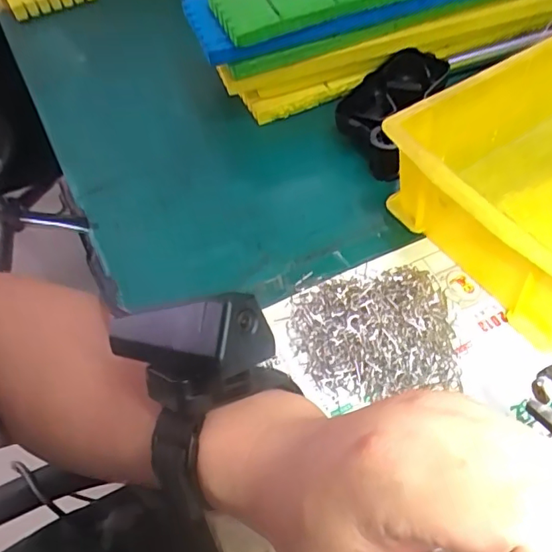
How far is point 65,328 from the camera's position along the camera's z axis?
0.295 meters

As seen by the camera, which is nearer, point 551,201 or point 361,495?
point 361,495

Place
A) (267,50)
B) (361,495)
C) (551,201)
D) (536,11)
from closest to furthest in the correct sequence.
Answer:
(361,495) → (551,201) → (267,50) → (536,11)

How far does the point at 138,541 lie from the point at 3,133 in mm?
772

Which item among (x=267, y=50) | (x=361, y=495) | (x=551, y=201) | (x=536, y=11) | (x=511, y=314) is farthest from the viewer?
(x=536, y=11)

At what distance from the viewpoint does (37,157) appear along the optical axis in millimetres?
1020

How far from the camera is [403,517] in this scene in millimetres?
132

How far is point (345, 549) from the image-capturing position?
0.477 feet

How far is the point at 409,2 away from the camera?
18.54 inches

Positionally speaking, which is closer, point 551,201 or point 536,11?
point 551,201

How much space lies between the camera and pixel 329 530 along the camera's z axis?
14.8 cm

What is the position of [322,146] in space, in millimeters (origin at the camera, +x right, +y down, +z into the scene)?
(42, -103, 464)

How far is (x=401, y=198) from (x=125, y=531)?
0.359 metres

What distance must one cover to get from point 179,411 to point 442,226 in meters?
0.242

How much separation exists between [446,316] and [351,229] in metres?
0.103

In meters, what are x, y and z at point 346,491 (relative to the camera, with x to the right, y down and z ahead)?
(0.020, 0.062, 0.142)

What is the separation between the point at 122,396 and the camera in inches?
10.19

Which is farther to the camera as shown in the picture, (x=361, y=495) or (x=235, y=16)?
(x=235, y=16)

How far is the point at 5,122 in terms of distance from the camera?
0.987 meters

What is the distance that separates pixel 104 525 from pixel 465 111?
44.4cm

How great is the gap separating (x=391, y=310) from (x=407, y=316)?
1.2 centimetres

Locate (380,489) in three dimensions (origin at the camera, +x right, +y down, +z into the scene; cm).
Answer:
(2.9, 5.9, 13.5)

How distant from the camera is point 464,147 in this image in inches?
16.33
